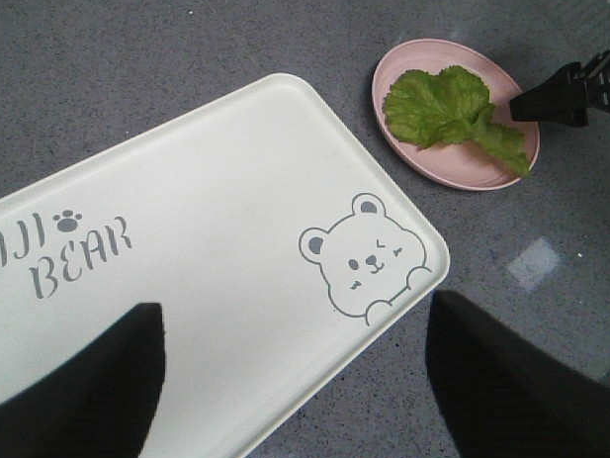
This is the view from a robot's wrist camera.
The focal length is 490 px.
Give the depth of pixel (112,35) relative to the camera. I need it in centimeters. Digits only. 48.6
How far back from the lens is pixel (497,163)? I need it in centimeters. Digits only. 54.0
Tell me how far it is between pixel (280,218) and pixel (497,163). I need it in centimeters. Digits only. 25.8
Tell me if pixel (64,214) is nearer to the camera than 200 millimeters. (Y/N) N
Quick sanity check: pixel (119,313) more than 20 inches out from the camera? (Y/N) N
